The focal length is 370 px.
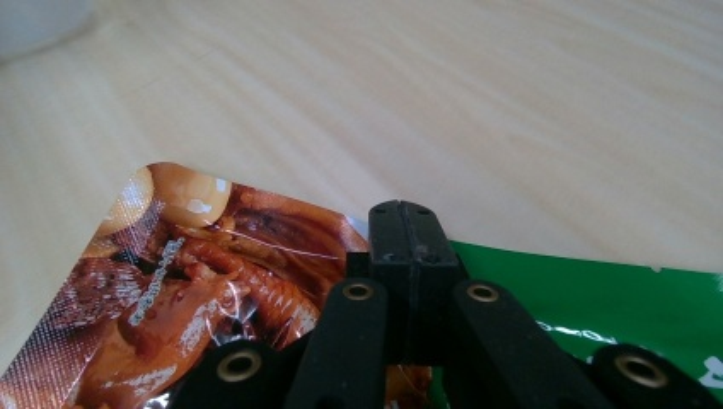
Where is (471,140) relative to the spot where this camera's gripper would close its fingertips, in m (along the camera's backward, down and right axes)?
(-0.032, -0.034, 0.034)

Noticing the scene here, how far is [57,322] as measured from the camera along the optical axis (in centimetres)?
9.2

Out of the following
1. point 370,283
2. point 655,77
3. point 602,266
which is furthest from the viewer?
point 655,77

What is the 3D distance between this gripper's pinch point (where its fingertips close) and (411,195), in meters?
0.023

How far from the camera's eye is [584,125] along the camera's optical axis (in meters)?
0.148

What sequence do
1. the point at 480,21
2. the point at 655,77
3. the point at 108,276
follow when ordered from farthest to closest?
the point at 480,21
the point at 655,77
the point at 108,276

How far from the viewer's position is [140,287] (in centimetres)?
9.3

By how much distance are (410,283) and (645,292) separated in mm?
84

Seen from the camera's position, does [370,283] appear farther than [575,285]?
No

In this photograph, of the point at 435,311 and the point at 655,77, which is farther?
the point at 655,77

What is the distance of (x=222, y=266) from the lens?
0.095m

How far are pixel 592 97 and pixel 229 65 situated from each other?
0.529ft

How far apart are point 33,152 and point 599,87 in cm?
23.4

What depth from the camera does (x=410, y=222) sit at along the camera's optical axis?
0.091 meters

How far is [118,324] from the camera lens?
0.089 meters

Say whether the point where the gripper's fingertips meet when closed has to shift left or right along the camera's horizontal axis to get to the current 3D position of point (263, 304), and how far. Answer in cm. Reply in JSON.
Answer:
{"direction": "left", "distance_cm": 3.2}

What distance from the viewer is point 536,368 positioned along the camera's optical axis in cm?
5.0

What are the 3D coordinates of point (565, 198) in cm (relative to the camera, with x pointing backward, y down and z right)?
(-12.9, -0.3, 7.2)

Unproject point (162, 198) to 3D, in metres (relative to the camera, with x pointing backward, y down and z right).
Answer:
(-0.128, -0.003, -0.068)

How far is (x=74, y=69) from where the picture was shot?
169 mm

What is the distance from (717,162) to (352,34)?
15.9cm

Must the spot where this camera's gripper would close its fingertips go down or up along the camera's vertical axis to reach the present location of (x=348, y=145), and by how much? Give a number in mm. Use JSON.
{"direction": "up", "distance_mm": 31}

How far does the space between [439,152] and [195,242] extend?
0.296 ft

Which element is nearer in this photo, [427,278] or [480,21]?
[427,278]

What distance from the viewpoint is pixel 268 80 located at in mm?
164

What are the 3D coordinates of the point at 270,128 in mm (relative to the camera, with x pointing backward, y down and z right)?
(-148, -31, -36)

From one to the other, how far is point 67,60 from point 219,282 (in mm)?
155
